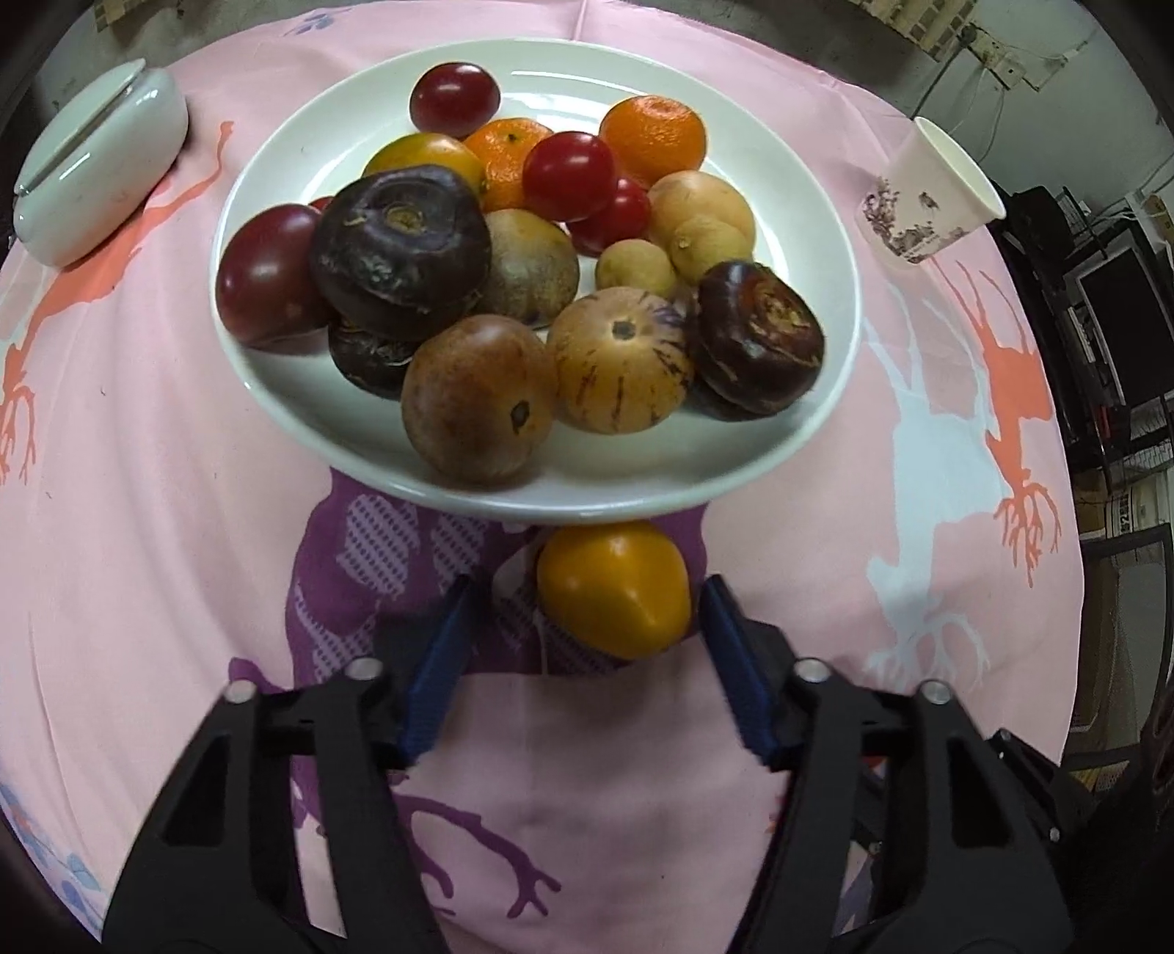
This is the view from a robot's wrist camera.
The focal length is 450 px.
Question: I need the width of the yellow fruit. [mm]
Answer: about 39 millimetres

Question: Looking at this photo, what's the depth of the yellow fruit (mm)?
Answer: about 104 millimetres

Question: Straight-line distance, the yellow fruit @ (614,591) to the plate @ (807,410) (mm)?
Answer: about 82 millimetres

